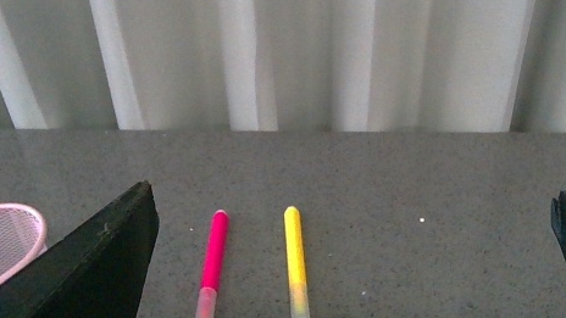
the pink pen at column 214, row 261 sideways distance from gripper (mm) ... left 96
the yellow marker at column 298, row 278 lateral side vs the fingertips ... left
axial distance tip to the pink pen at column 214, row 261 (mm) ... 235
the yellow marker at column 298, row 278 forward separation from the gripper tips along the tool axis (mm) ... 216
